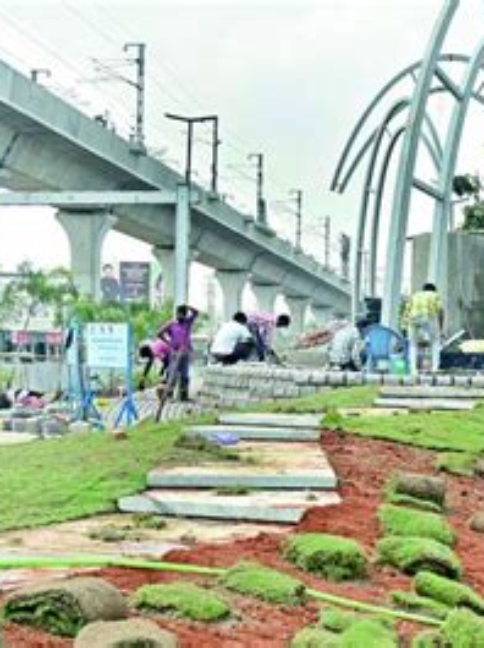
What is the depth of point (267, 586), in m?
6.504
